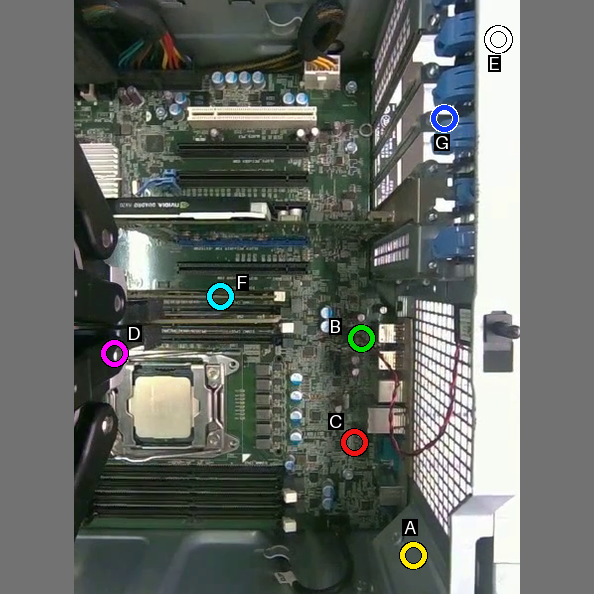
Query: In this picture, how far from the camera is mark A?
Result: Around 7.8in
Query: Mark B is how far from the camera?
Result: Around 10.8in
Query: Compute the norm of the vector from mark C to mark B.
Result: Around 3.0in
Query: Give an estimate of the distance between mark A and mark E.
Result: Around 8.9in
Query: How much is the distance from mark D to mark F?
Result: Around 6.4in
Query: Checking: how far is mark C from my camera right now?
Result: Around 11.0in
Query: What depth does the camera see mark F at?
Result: Around 10.8in
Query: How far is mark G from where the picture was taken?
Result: Around 6.4in
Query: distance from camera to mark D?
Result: Around 4.4in
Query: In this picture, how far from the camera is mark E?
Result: Around 4.8in
